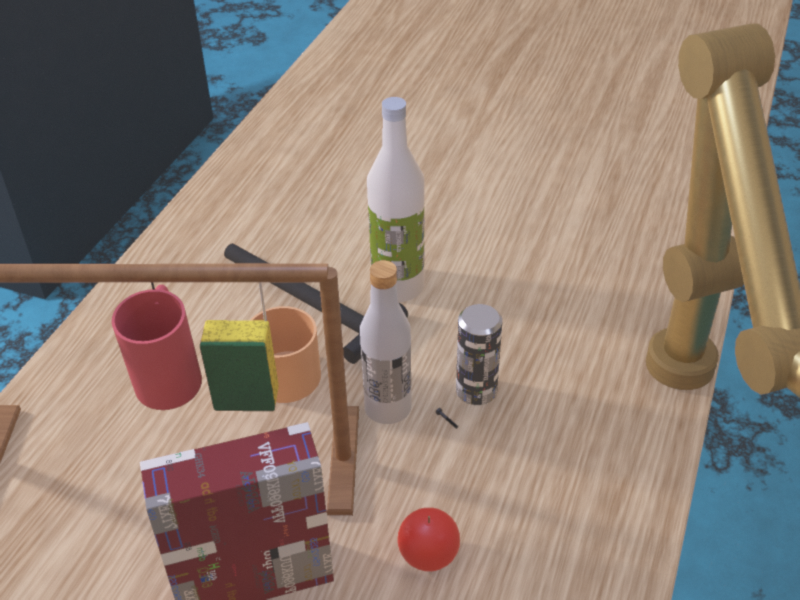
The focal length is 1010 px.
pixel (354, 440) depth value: 4.0 ft
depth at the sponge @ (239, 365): 3.5 ft
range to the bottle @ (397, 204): 4.3 ft
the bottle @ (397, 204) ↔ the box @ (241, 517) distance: 1.6 ft
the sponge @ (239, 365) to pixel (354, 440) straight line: 0.8 ft
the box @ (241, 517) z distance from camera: 3.2 ft
